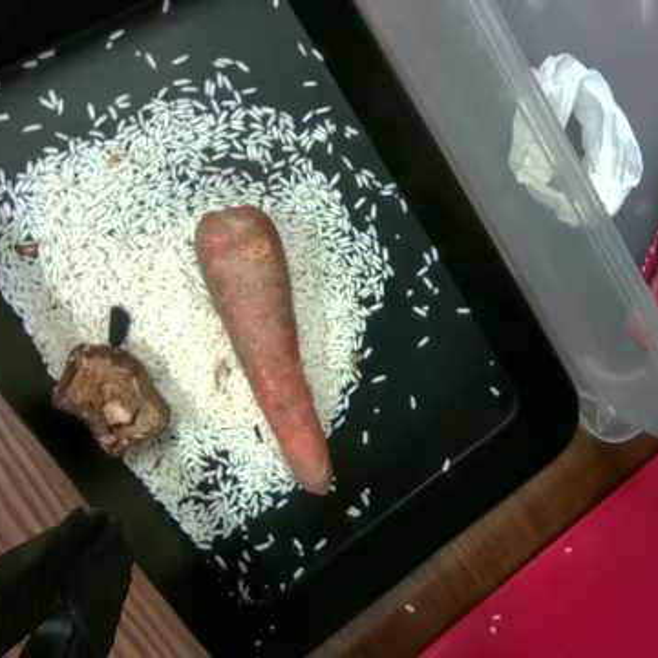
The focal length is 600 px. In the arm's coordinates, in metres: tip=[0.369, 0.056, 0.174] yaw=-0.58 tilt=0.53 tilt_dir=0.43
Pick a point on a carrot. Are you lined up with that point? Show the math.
Carrot: at (238, 240)
Spot straight below the gripper: (295, 406)
Gap right in the picture: about -0.023 m
Gap up in the picture: about 0.066 m
Picture right, in the arm's axes = (cos(yaw), sin(yaw)) = (cos(-0.58), sin(-0.58)) = (0.836, -0.548)
Picture up, in the arm's axes = (-sin(yaw), cos(yaw)) = (0.548, 0.836)
Move = gap right * picture right + gap up * picture up = -0.023 * (0.836, -0.548) + 0.066 * (0.548, 0.836) = (0.017, 0.068) m
New position = tip + move = (0.369, 0.056) + (0.017, 0.068) = (0.386, 0.124) m
Length of the move = sqrt(0.017^2 + 0.068^2) = 0.070 m
Lined up (within 0.02 m)? 0.070 >= 0.02, so no
